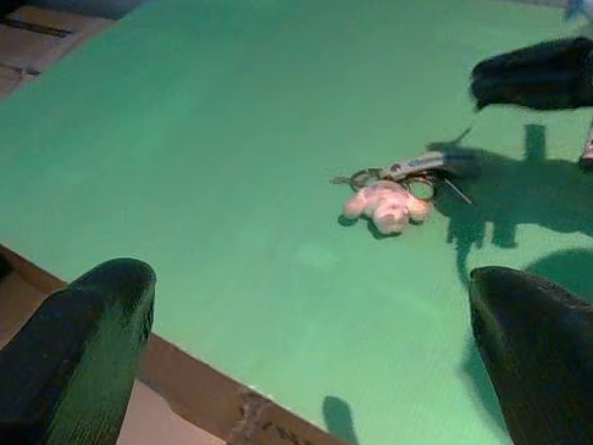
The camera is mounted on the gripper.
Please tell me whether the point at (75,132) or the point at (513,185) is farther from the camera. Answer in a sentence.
Of the pair the point at (75,132) and the point at (513,185), the one farther out is the point at (75,132).
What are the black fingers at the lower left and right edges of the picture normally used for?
Gripping and picking up objects
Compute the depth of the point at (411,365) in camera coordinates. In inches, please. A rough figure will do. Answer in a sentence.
The point at (411,365) appears at a camera distance of 10 inches.
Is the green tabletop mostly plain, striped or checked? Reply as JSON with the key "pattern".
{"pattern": "plain"}
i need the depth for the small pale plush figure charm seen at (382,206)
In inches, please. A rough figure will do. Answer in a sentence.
From the viewpoint of this photo, the small pale plush figure charm seen at (382,206) is 13 inches away.
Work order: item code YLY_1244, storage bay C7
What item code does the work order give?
YLY_1244
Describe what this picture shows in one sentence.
A small pale pink figure and some metal-looking items lie on a green surface, with dark gripper fingers at the lower edges and another dark device at the upper right.
